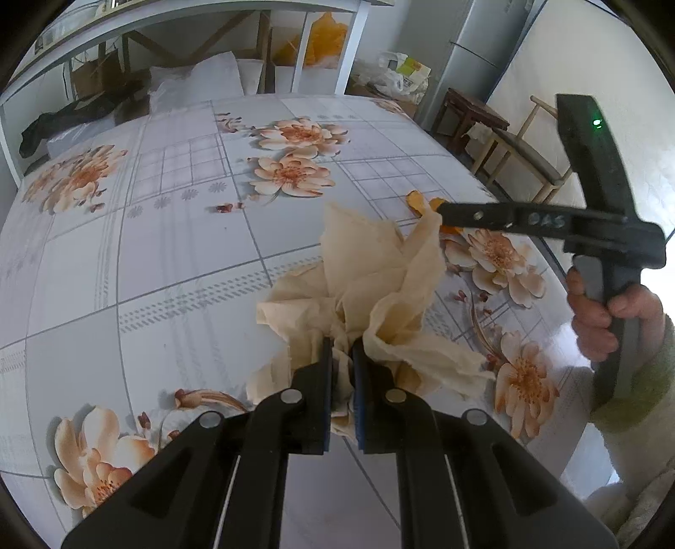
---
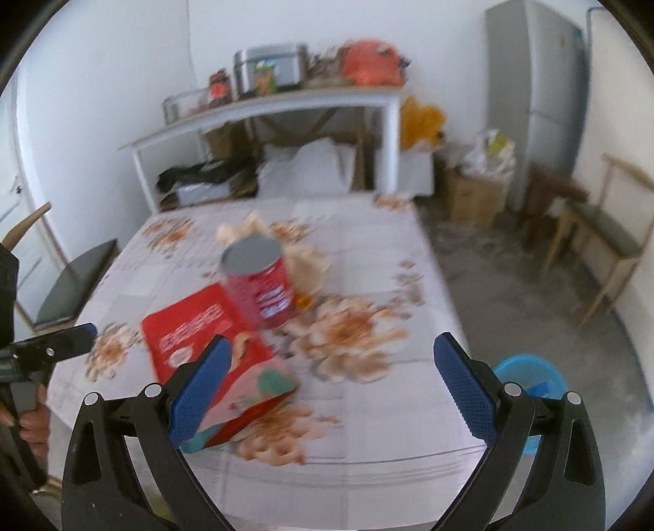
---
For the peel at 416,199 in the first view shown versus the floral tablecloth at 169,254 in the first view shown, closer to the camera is the floral tablecloth.
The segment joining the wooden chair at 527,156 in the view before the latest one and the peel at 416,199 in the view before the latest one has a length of 111 cm.
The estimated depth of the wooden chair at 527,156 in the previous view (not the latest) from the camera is 82 cm.
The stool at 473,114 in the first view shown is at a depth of 101 cm.
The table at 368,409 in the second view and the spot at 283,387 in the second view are 8 cm apart.
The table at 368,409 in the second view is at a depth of 20 cm.
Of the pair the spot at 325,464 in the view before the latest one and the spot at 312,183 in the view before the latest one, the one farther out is the spot at 312,183 in the view before the latest one.
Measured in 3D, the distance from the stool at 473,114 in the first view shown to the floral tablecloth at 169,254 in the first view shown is 148 cm.
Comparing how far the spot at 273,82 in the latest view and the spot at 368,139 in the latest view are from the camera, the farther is the spot at 368,139 in the latest view.
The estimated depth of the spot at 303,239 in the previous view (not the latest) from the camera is 17 cm.
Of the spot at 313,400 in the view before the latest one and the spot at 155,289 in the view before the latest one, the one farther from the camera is the spot at 155,289 in the view before the latest one.
